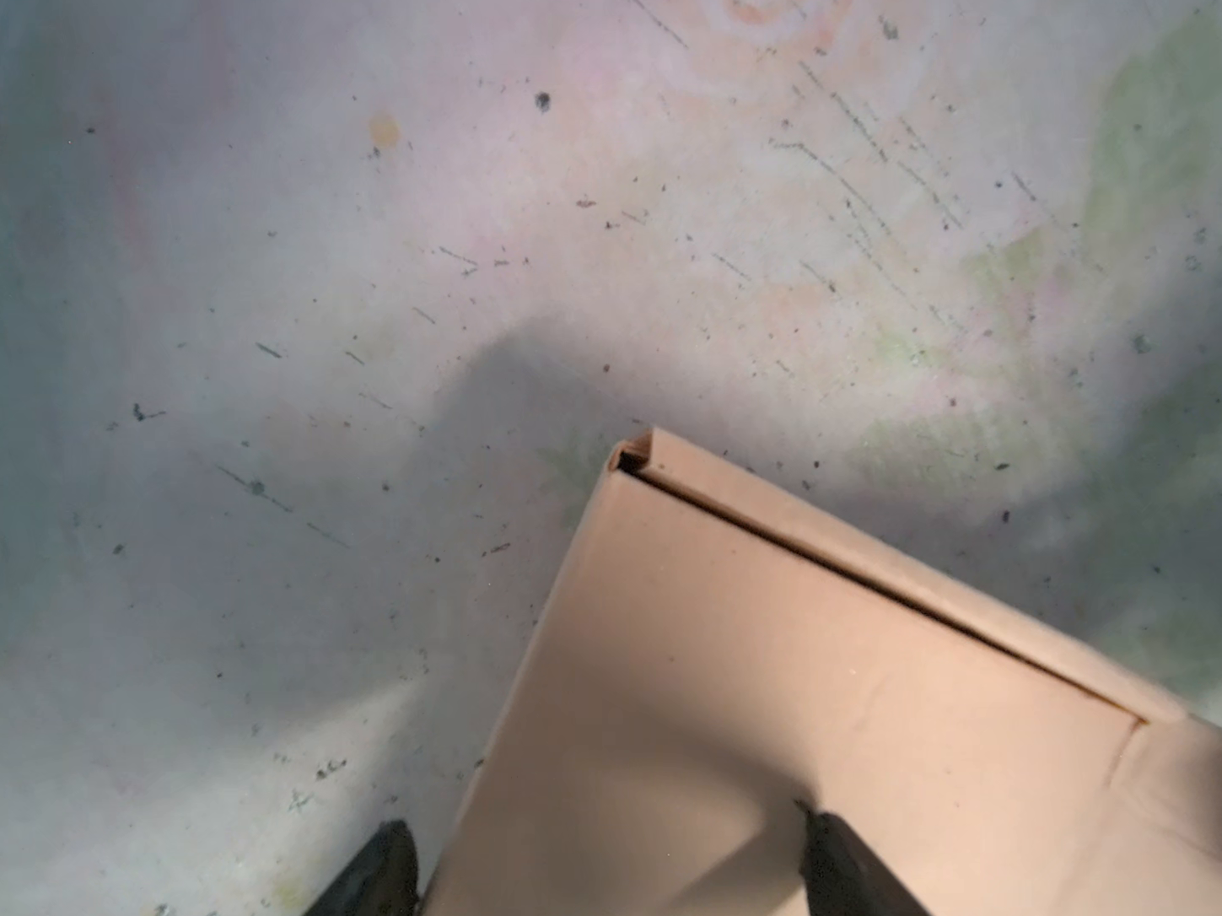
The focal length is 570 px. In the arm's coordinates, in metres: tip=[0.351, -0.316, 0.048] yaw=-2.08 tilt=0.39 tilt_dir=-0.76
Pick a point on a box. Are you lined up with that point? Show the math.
Box: pixel (756, 663)
Where the gripper would land: (611, 825)
Error right in the image ≈ 0.021 m
Error up in the image ≈ 0.028 m
Image right, in the arm's axes = (cos(yaw), sin(yaw)) = (cos(-2.08), sin(-2.08)) = (-0.487, -0.873)
Image up, in the arm's axes = (-sin(yaw), cos(yaw)) = (0.873, -0.487)
Move = error right × image right + error up × image up = 0.021 × (-0.487, -0.873) + 0.028 × (0.873, -0.487) = (0.014, -0.032) m
Goal = tip + move = (0.351, -0.316) + (0.014, -0.032) = (0.365, -0.348) m
Length of the move = √(0.014² + (-0.032)²) = 0.035 m
Lined up (within 0.02 m)? 0.035 ≥ 0.02, so no
